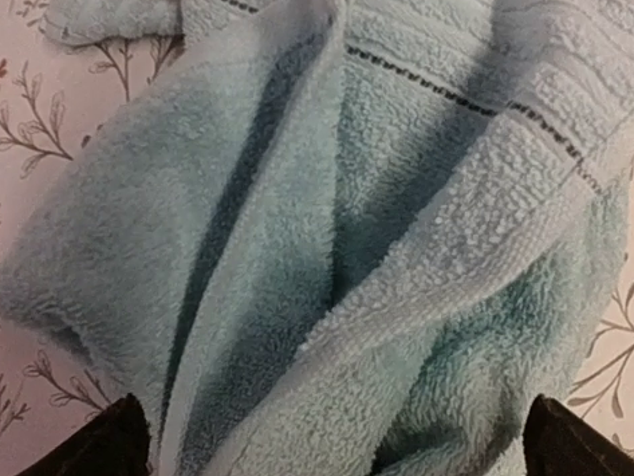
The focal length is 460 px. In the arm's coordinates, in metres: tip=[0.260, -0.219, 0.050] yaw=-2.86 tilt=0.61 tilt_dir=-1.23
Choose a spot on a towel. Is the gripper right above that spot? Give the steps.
Towel: at (341, 244)
Going straight down, the gripper lands at: (336, 430)
Offset right in the image ≈ 0.000 m
Offset up in the image ≈ 0.044 m
Image right, in the arm's axes = (cos(yaw), sin(yaw)) = (cos(-2.86), sin(-2.86)) = (-0.961, -0.278)
Image up, in the arm's axes = (-sin(yaw), cos(yaw)) = (0.278, -0.961)
Move = offset right * image right + offset up * image up = 0.000 * (-0.961, -0.278) + 0.044 * (0.278, -0.961) = (0.012, -0.042) m
Goal = tip + move = (0.260, -0.219) + (0.012, -0.042) = (0.272, -0.261) m
Length of the move = sqrt(0.012^2 + (-0.042)^2) = 0.044 m
Lined up (within 0.02 m)? 0.044 >= 0.02, so no
